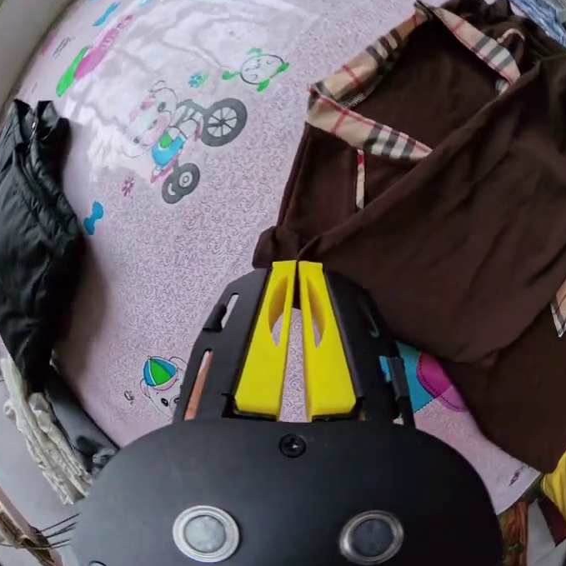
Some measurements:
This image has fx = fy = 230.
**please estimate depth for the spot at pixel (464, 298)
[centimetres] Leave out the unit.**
18.5

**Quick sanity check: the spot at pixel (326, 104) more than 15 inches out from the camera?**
No

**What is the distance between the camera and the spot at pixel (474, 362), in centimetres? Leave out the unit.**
18.7

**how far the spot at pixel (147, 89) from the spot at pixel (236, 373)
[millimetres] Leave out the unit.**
386

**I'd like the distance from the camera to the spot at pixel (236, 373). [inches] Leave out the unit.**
2.8

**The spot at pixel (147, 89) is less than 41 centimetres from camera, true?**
Yes

